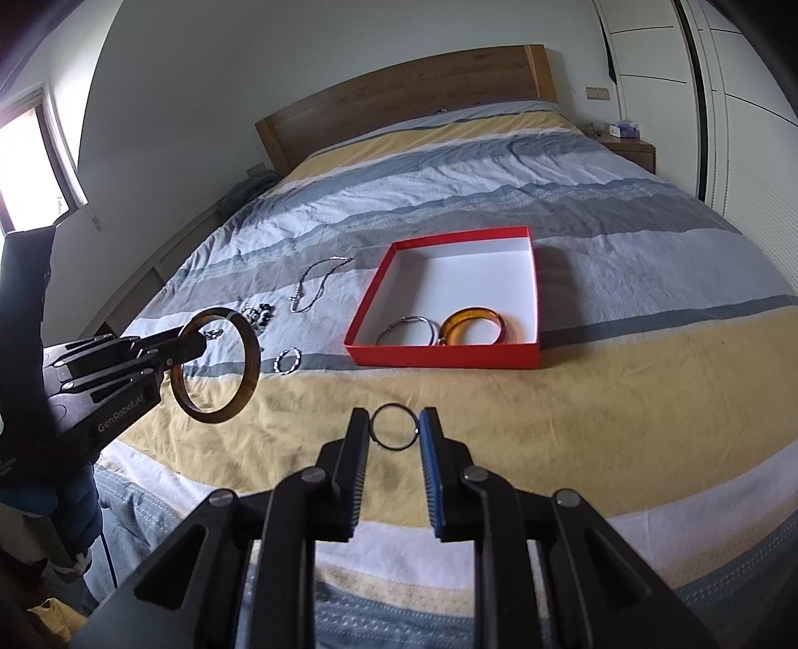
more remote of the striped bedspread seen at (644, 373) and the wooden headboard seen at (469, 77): The wooden headboard.
